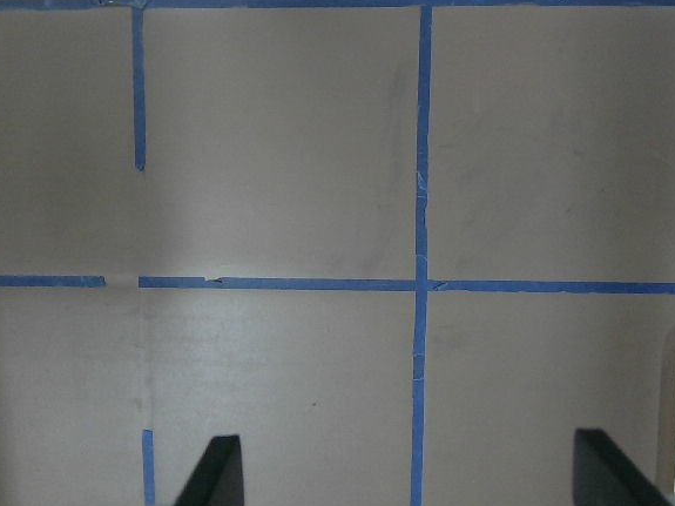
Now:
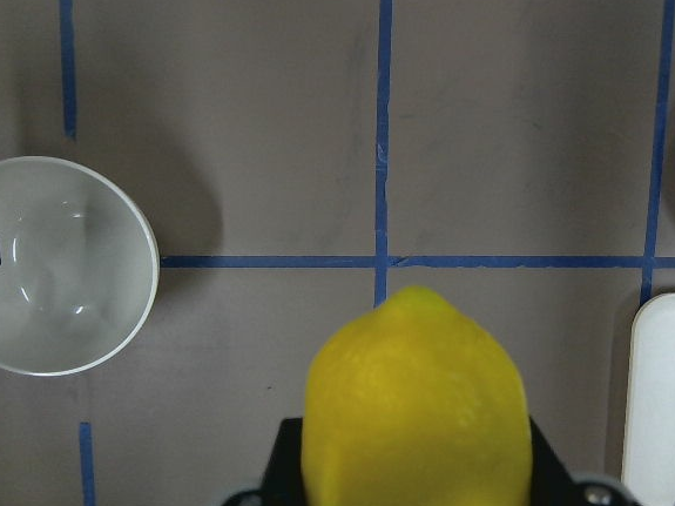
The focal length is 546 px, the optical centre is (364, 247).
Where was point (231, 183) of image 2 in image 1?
[281, 211]
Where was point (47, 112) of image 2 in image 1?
[121, 148]
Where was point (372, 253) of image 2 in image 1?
[413, 277]
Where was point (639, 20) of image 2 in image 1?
out of view
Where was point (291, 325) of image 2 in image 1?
[335, 345]
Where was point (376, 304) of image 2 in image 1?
[416, 327]
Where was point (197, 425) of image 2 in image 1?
[248, 437]
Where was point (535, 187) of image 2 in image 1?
[576, 213]
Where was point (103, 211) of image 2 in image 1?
[167, 237]
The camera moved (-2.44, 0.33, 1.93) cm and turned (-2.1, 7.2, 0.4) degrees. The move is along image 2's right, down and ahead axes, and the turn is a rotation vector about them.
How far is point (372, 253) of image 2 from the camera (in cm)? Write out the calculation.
In image 1: (413, 277)
Lens distortion: small
Without the rotation = (413, 277) rotated by (2.1, -7.2, -0.4) degrees = (344, 257)
Disparity in x = 344 − 372 = -28 px
Pixels from centre = 344 − 364 = -20 px
Depth = (focal length × move right − pixels from centre × move ahead) ÷ disparity = (546 × (-2.44) − (-20) × 1.93) ÷ (-28) = (-1332.24 − (-38.6)) ÷ (-28) = -1293.64 ÷ (-28) = 46.2 cm
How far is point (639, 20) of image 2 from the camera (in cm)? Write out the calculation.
In image 1: out of view, so can't triangulate
Depth by eye ≈ 44.7 cm
